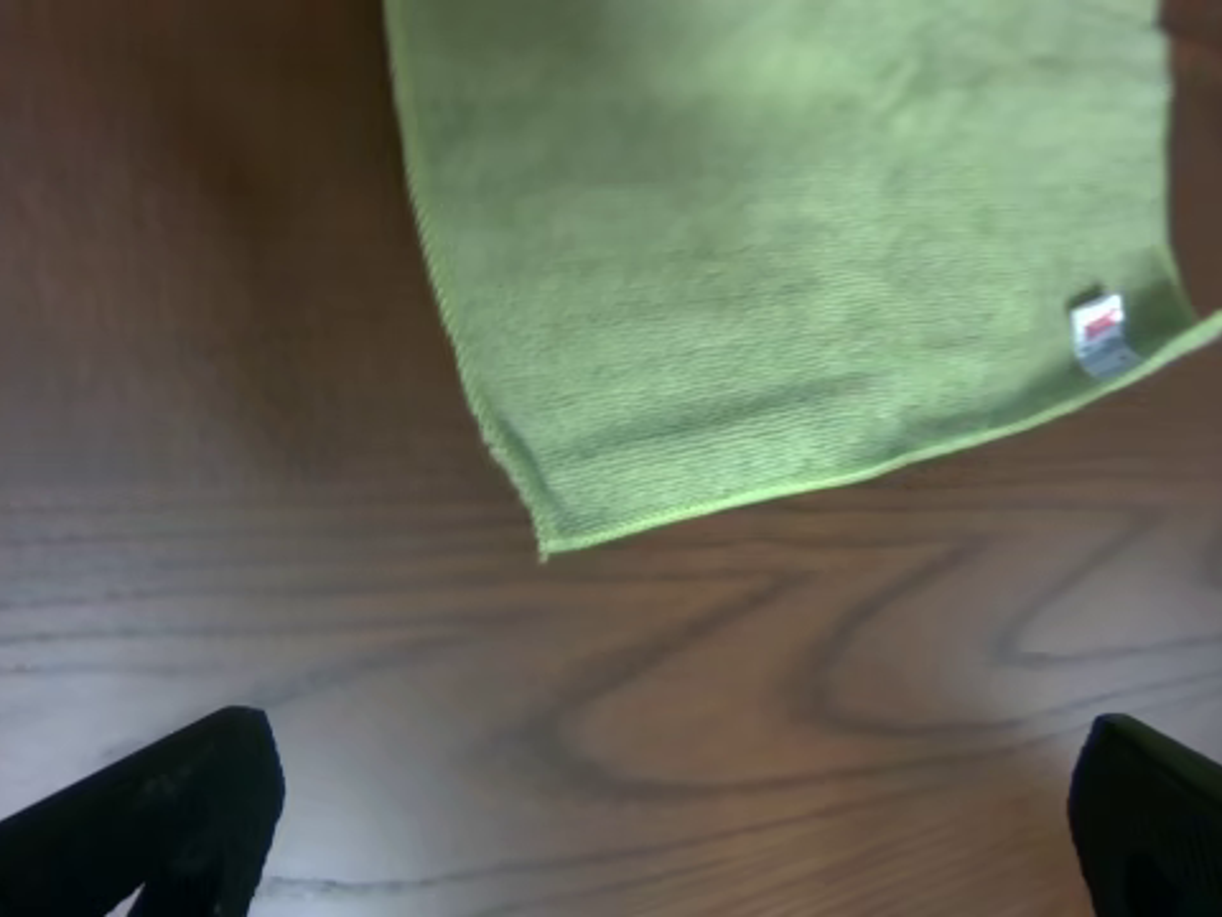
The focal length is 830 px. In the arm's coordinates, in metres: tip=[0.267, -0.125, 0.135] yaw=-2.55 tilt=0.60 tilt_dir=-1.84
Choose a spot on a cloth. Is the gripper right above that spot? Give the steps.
Cloth: at (782, 205)
Where the gripper would land: (416, 541)
Error right in the image ≈ 0.114 m
Error up in the image ≈ 0.102 m
Image right, in the arm's axes = (cos(yaw), sin(yaw)) = (cos(-2.55), sin(-2.55)) = (-0.830, -0.558)
Image up, in the arm's axes = (-sin(yaw), cos(yaw)) = (0.558, -0.830)
Move = error right × image right + error up × image up = 0.114 × (-0.830, -0.558) + 0.102 × (0.558, -0.830) = (-0.038, -0.148) m
Target = tip + move = (0.267, -0.125) + (-0.038, -0.148) = (0.229, -0.273) m
Length of the move = √((-0.038)² + (-0.148)²) = 0.153 m
Lined up (within 0.02 m)? 0.153 ≥ 0.02, so no
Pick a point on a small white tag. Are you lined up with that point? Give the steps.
Small white tag: at (1106, 357)
Where the gripper would land: (416, 541)
Error right in the image ≈ 0.262 m
Error up in the image ≈ 0.056 m
Image right, in the arm's axes = (cos(yaw), sin(yaw)) = (cos(-2.55), sin(-2.55)) = (-0.830, -0.558)
Image up, in the arm's axes = (-sin(yaw), cos(yaw)) = (0.558, -0.830)
Move = error right × image right + error up × image up = 0.262 × (-0.830, -0.558) + 0.056 × (0.558, -0.830) = (-0.186, -0.193) m
Target = tip + move = (0.267, -0.125) + (-0.186, -0.193) = (0.081, -0.318) m
Length of the move = √((-0.186)² + (-0.193)²) = 0.268 m
Lined up (within 0.02 m)? 0.268 ≥ 0.02, so no
